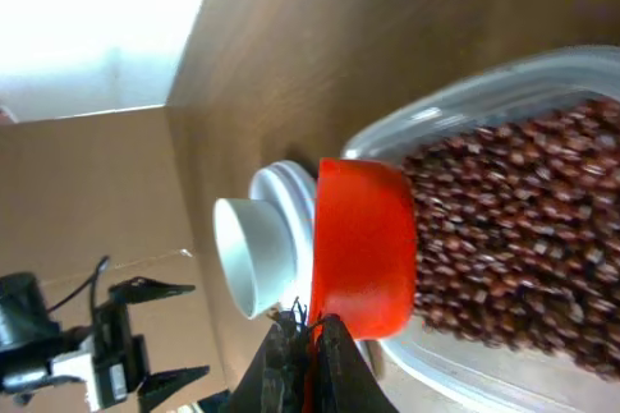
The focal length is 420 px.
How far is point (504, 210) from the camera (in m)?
0.17
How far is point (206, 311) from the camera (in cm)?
120.3
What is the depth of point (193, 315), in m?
1.19
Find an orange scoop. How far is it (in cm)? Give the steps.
Pixel: (363, 285)
Endpoints: (360, 338), (370, 162)
Apparent size = √((370 - 360)² + (338 - 162)²) = 176 px
True size ≈ 5.1 cm
Depth = focal length · true size / apparent size = 420 · 5.1 / 176 = 12.2 cm
